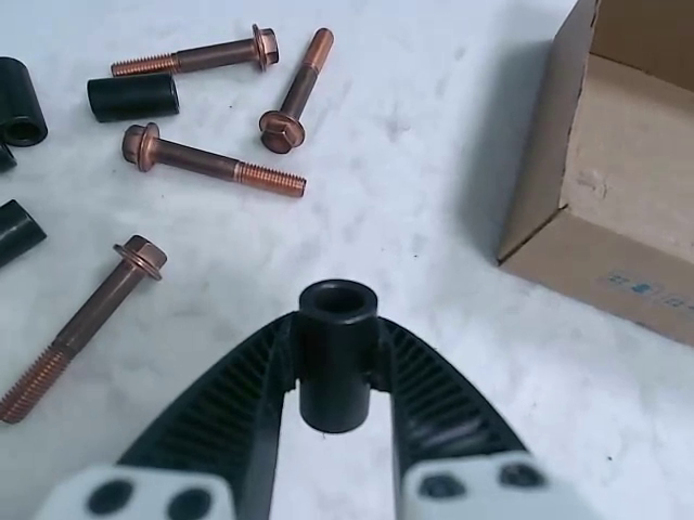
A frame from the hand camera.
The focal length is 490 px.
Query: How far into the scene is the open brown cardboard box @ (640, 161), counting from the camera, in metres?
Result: Roughly 0.231 m from the viewpoint.
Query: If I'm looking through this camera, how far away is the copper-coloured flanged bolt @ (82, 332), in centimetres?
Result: Looks like 16.6 cm.
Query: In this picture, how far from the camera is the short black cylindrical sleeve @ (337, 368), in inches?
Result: Maybe 4.9 in.
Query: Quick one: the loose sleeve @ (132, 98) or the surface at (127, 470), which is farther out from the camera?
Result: The loose sleeve @ (132, 98), by depth.
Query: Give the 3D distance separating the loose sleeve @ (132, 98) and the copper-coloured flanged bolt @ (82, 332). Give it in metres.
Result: approx 0.095 m
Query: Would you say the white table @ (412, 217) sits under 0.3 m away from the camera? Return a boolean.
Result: true
